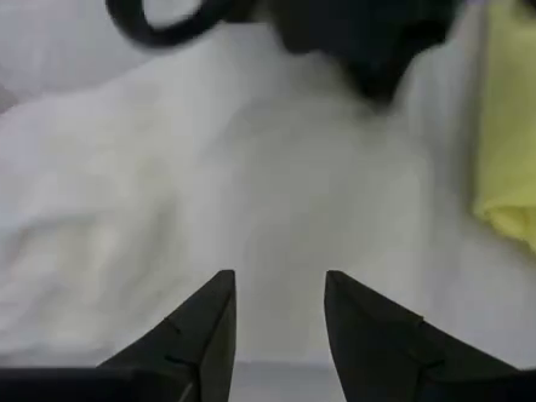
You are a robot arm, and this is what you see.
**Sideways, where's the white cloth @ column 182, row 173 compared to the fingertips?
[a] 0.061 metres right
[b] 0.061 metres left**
b

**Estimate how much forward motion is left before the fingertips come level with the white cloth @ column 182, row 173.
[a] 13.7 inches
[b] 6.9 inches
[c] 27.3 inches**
b

